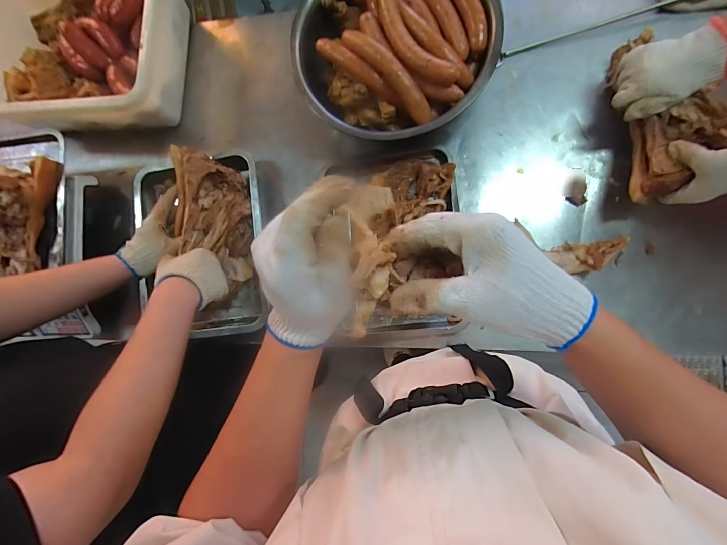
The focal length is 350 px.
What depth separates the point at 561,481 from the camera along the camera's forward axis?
0.201 m

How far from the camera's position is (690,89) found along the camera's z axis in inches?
19.44

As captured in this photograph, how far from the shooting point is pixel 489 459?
23.6 centimetres

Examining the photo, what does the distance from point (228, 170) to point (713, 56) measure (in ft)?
2.499

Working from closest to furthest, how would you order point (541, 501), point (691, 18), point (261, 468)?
1. point (541, 501)
2. point (261, 468)
3. point (691, 18)

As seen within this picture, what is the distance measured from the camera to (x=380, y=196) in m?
0.302

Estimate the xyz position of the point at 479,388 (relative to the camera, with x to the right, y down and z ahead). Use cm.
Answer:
(12.3, 12.3, 36.7)

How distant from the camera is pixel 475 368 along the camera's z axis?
41.7 cm

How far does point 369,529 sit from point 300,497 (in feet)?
0.261

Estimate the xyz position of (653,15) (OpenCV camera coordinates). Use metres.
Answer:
(0.512, -0.453, 0.611)

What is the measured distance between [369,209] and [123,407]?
1.125 feet

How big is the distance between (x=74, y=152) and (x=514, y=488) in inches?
38.00

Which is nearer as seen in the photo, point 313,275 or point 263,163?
point 313,275

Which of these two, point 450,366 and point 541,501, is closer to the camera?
point 541,501

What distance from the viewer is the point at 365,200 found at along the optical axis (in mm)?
296

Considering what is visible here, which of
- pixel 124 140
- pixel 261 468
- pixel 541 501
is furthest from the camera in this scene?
pixel 124 140

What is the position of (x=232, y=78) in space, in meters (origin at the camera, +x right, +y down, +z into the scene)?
(-0.285, -0.422, 0.753)

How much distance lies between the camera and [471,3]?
563 mm

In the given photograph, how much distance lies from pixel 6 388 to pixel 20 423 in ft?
0.182

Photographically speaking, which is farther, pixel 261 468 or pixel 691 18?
pixel 691 18

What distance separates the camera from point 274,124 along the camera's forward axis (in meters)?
0.704

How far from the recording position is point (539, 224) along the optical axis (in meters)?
0.623

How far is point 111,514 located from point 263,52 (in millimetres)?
819
